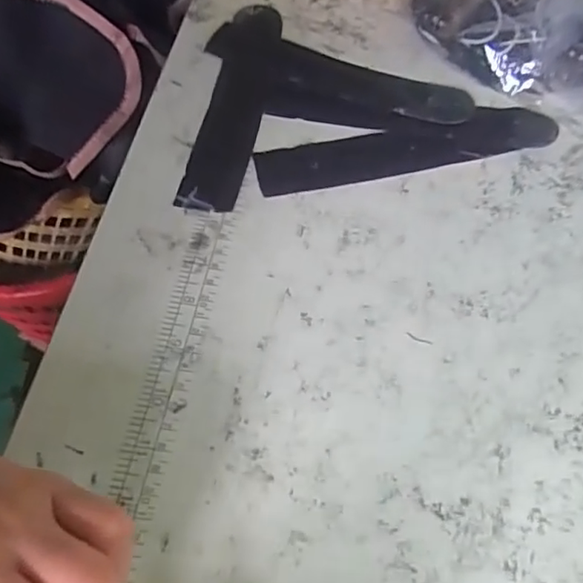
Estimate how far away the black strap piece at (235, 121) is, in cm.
38.9
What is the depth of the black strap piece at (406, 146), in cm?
36.6
